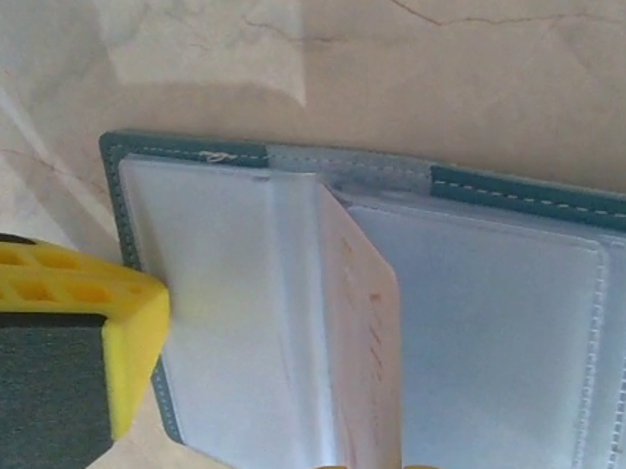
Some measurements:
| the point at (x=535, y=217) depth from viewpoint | 10.1 cm |
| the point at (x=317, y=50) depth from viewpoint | 12.0 cm |
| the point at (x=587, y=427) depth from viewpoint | 10.6 cm |
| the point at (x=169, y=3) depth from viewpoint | 13.9 cm |
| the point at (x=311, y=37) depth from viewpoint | 12.0 cm |
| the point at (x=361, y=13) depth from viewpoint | 11.2 cm |
